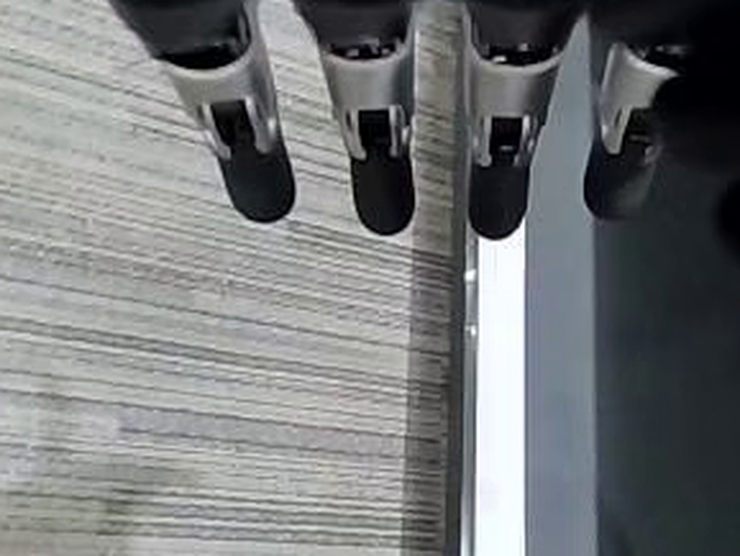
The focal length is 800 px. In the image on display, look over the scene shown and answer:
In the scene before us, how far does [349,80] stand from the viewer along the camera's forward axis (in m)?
0.163

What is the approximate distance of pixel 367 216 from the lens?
0.207 m

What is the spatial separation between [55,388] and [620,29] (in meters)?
0.642

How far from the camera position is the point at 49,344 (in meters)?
0.656

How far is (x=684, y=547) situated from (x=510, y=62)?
1.864ft

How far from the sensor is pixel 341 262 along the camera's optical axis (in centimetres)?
75.5

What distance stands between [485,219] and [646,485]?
48.9 centimetres

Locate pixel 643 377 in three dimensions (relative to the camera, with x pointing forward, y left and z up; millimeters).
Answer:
(627, -223, -79)

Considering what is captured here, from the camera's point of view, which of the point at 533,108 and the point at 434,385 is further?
the point at 434,385

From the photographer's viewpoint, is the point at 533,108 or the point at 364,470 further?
the point at 364,470

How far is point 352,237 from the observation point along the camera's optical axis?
30.12 inches

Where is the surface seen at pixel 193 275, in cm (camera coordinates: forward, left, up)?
(70.7, 14.3, 0.0)

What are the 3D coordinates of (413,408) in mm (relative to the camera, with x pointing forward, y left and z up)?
(736, -40, -120)

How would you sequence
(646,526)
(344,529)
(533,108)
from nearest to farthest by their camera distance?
(533,108) < (646,526) < (344,529)

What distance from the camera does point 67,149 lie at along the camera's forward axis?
70.6 centimetres

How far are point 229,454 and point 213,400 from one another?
4.6 cm

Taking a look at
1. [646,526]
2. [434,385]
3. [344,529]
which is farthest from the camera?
[434,385]

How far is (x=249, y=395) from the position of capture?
69.0 centimetres

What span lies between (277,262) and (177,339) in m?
0.109

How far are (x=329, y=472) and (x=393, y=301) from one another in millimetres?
172

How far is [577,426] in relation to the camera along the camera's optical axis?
59.0 cm

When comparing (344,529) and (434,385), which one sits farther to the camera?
(434,385)

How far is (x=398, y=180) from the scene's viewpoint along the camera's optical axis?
0.640 feet
